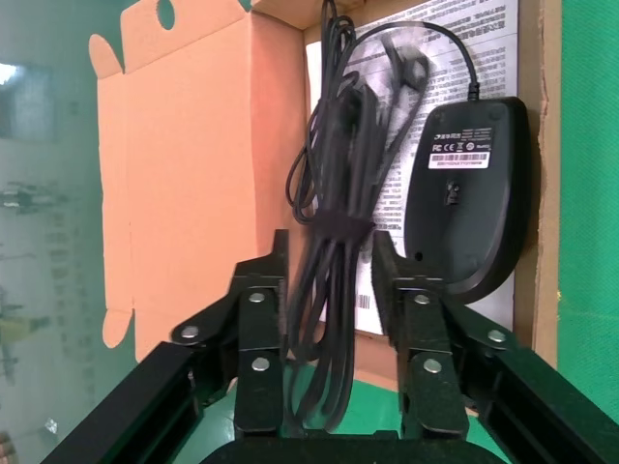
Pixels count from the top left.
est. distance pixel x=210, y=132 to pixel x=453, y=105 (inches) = 7.2
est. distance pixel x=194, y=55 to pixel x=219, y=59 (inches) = 1.4
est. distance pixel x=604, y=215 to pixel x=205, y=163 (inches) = 10.2
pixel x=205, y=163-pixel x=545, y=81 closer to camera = pixel x=545, y=81
